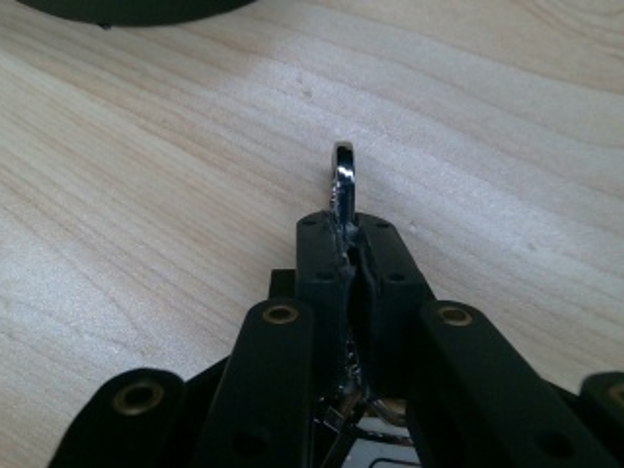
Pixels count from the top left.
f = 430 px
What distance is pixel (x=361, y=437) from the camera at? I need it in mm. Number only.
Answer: 85
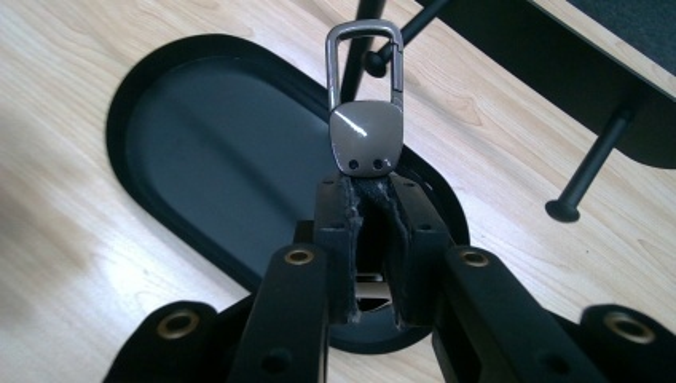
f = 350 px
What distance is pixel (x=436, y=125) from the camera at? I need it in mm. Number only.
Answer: 309
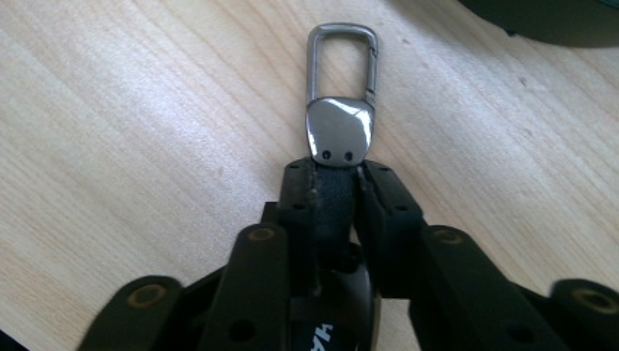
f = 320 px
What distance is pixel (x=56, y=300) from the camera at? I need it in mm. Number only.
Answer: 118
